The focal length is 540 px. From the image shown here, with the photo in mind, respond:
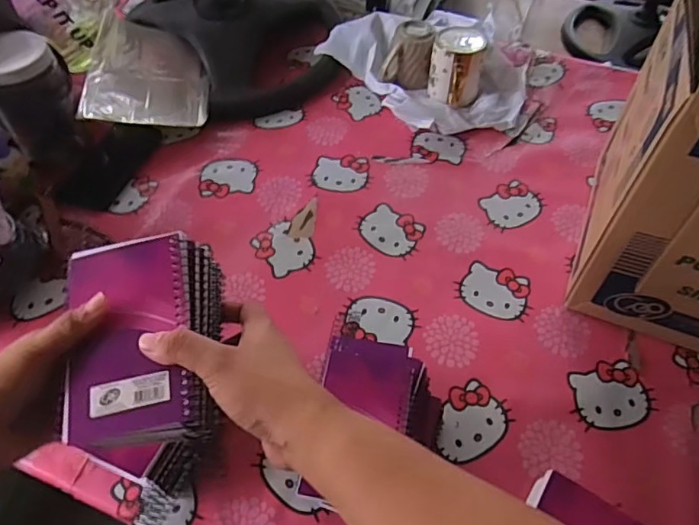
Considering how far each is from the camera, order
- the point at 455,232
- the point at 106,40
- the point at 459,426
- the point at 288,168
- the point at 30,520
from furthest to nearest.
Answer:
the point at 30,520 → the point at 106,40 → the point at 288,168 → the point at 455,232 → the point at 459,426

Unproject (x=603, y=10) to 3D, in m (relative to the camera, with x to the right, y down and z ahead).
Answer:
(0.740, -0.734, 1.558)

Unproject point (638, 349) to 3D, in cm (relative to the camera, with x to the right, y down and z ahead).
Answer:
(32.2, 9.7, 59.7)

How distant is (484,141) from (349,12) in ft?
1.341

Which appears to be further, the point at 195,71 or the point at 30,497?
the point at 30,497

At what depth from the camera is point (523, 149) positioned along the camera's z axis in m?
0.784

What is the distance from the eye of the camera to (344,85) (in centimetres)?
87.7

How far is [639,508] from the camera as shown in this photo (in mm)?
502

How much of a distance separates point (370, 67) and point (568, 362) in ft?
1.831

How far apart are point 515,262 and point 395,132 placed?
0.276 m

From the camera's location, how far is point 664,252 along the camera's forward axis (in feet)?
1.694

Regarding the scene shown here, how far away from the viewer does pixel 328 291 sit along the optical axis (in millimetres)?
648

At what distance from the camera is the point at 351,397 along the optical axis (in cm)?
48.2

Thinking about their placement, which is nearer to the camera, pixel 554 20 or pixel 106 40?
pixel 106 40

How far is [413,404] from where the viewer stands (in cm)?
48.9

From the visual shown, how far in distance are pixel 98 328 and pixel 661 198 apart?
469 millimetres

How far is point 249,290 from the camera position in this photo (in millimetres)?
647

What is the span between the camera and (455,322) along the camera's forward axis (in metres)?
0.623

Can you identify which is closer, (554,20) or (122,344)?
(122,344)

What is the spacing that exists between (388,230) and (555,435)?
31.2cm

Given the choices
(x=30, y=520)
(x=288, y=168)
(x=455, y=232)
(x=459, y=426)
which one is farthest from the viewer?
(x=30, y=520)

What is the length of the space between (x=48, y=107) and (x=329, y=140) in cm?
38.7

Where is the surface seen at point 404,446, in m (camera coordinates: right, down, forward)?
(0.030, 0.101, 0.293)
